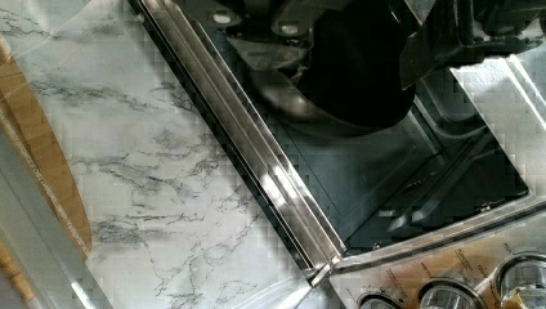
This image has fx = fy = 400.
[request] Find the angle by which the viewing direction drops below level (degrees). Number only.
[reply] 53
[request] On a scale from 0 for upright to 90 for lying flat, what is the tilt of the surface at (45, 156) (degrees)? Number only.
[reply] 89
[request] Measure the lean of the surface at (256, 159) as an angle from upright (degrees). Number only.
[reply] 66
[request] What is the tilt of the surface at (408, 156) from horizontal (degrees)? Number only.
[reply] 11
